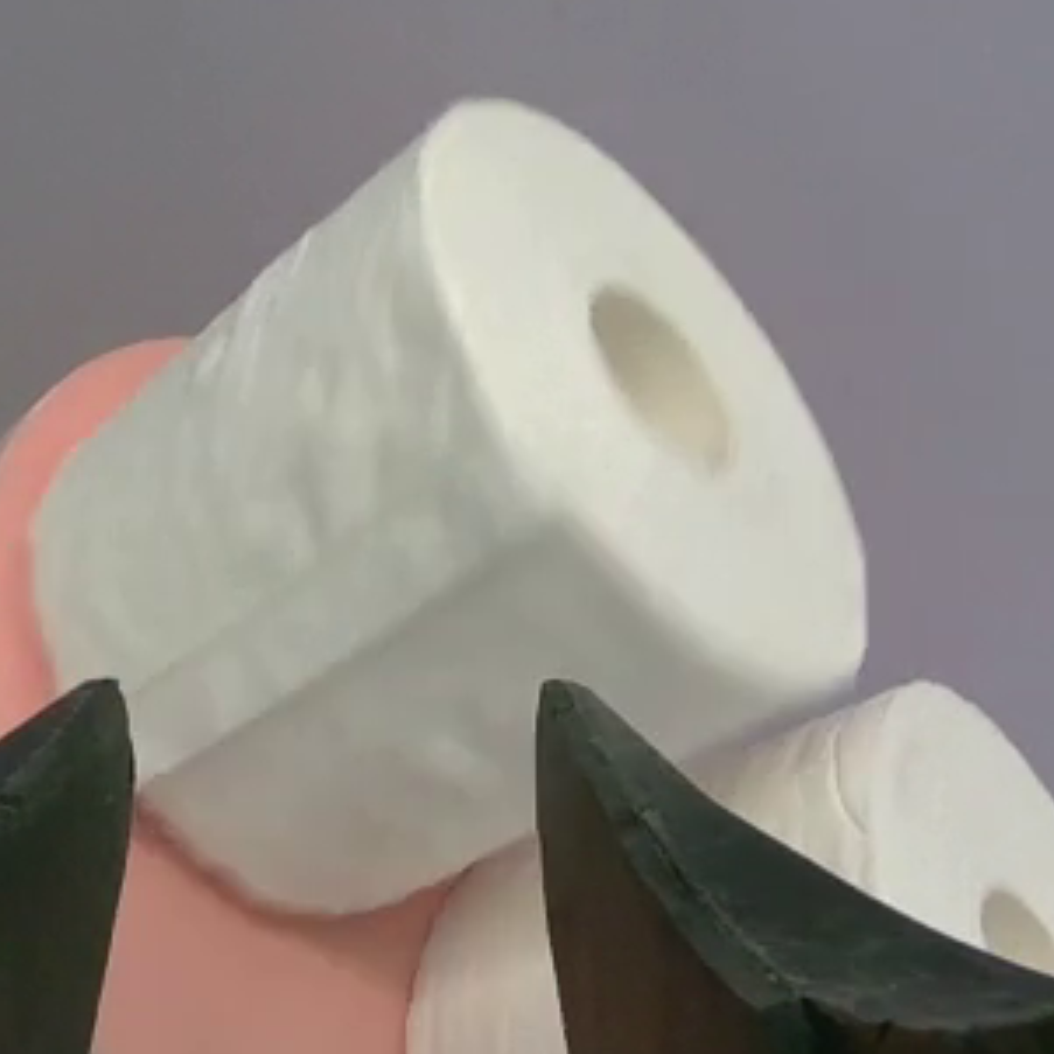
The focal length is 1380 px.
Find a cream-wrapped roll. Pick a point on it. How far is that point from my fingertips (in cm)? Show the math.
Where the fingertips would meet: at (327, 713), depth ≈ 14.9 cm
Cream-wrapped roll: at (484, 453), depth ≈ 19.6 cm
Ahead = object depth − fingertip depth = 19.6 − 14.9 = 4.7 cm
Right of the fingertips ≈ 2.1 cm
Down from the fingertips ≈ -3.1 cm
Total distance = √(ahead² + right² + down²) = √(4.7² + 2.1² + (-3.1)²) = 6.0 cm
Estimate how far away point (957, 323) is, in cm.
36.6
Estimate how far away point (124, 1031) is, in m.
0.221
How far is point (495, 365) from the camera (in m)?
0.197
